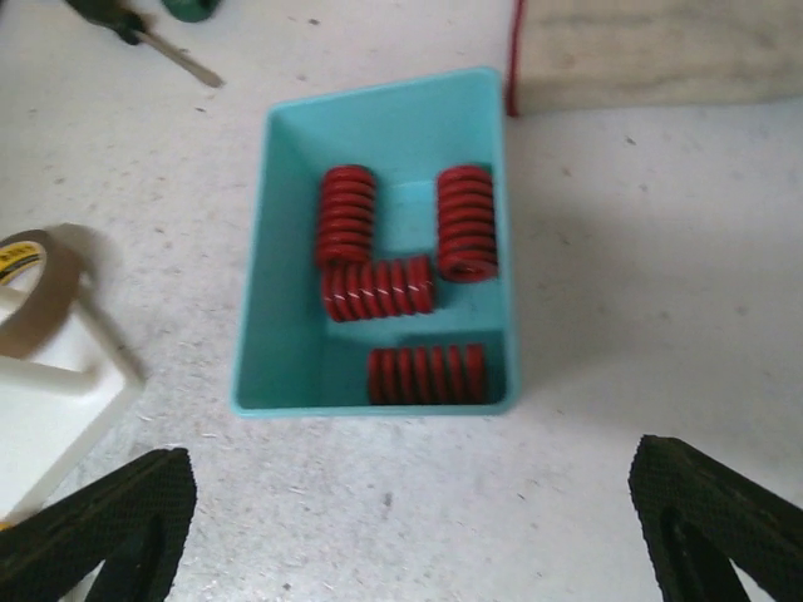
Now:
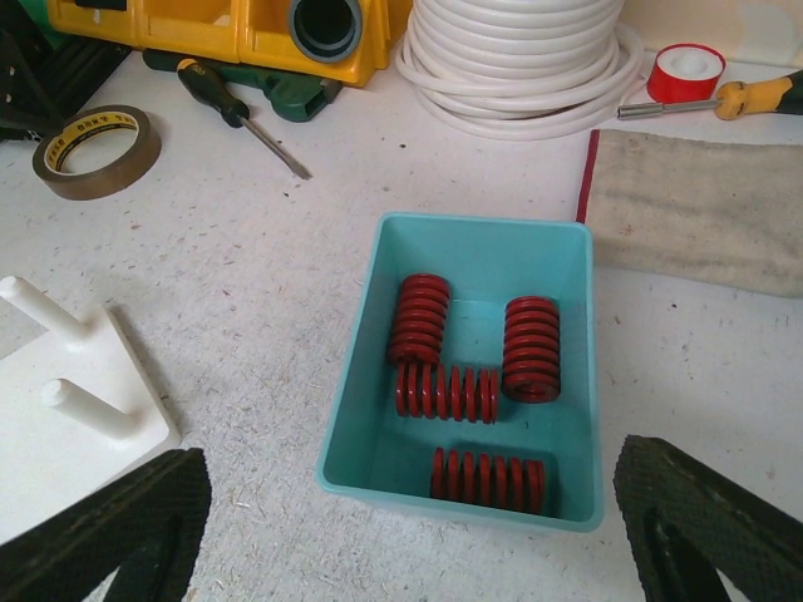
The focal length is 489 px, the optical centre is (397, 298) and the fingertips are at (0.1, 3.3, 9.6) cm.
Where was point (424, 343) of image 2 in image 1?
[348, 241]
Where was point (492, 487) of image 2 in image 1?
[431, 381]
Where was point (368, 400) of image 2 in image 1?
[299, 314]
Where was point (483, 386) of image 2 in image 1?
[413, 277]
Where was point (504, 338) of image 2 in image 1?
[437, 217]
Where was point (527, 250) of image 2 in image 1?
[438, 112]
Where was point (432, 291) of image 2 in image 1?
[349, 183]
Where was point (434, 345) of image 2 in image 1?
[360, 242]
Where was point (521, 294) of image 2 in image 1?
[449, 165]
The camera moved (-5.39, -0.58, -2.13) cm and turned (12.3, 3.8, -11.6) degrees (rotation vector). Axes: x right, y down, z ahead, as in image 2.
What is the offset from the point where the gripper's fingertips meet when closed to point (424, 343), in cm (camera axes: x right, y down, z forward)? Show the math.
Same point in image 1: (348, 241)
Lens distortion: small
Corrected for the turn = (348, 241) rotated by (-12.3, -3.8, 11.6) degrees = (317, 334)
Disparity in x = 317 − 424 = -107 px
Pixels from centre = 317 − 397 = -80 px
Depth = (focal length × move right − pixels from centre × move ahead) / disparity = (489 × (-5.39) − (-80) × (-2.13)) / (-107) = (-2635.71 − 170.4) / (-107) = -2806.11 / (-107) = 26.2 cm
Right of the camera = (x − centre x) × depth / focal length = (424 − 397) × 26.2 / 489 = 1.4 cm
Down from the camera = (y − centre y) × depth / focal length = (343 − 298) × 26.2 / 489 = 2.4 cm
From the fingertips = (right, down, depth) − fingertips = (1.4, 2.4, 26.2) − (0.1, 3.3, 9.6) = (1.3, -0.9, 16.6) cm
Between the fingers? no
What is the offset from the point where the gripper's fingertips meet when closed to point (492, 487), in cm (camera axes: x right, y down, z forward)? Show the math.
Same point in image 1: (431, 381)
Lens distortion: small
Corrected for the turn = (431, 381) rotated by (-12.3, -3.8, 11.6) degrees = (370, 496)
Disparity in x = 370 − 492 = -122 px
Pixels from centre = 370 − 397 = -27 px
Depth = (focal length × move right − pixels from centre × move ahead) / disparity = (489 × (-5.39) − (-27) × (-2.13)) / (-122) = (-2635.71 − 57.51) / (-122) = -2693.22 / (-122) = 22.1 cm
Right of the camera = (x − centre x) × depth / focal length = (492 − 397) × 22.1 / 489 = 4.3 cm
Down from the camera = (y − centre y) × depth / focal length = (487 − 298) × 22.1 / 489 = 8.5 cm
From the fingertips = (right, down, depth) − fingertips = (4.3, 8.5, 22.1) − (0.1, 3.3, 9.6) = (4.2, 5.2, 12.5) cm
Between the fingers? no
